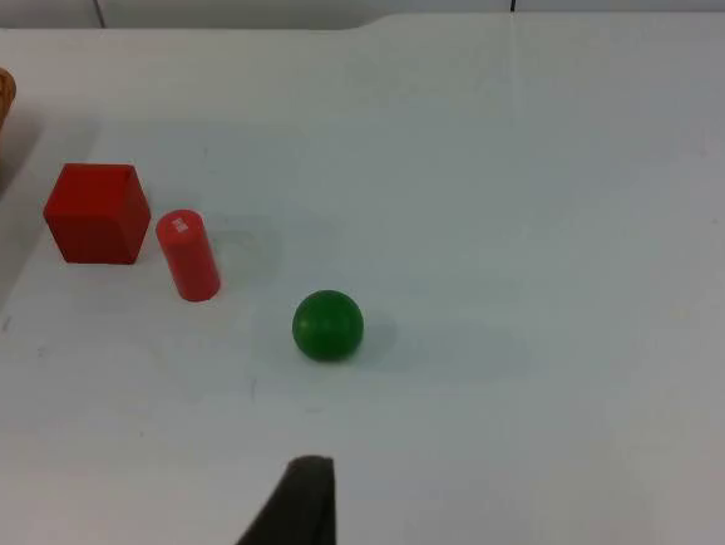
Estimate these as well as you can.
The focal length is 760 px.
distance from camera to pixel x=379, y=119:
62.8 cm
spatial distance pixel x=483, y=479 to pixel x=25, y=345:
29.5 cm
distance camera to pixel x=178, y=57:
69.8 cm
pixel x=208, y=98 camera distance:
65.5 cm
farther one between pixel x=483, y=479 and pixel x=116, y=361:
Pixel x=116, y=361
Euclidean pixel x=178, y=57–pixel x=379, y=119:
20.3 cm
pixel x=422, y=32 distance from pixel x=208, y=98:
20.6 cm
